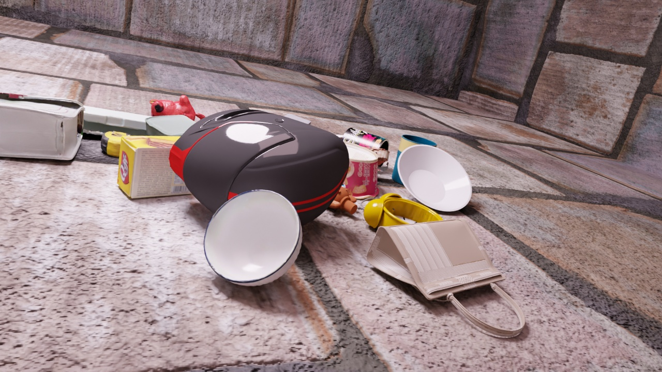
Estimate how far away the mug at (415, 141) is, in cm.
111.1
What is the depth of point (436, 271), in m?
0.617
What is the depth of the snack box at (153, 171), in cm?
74.7
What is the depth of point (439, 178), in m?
1.004
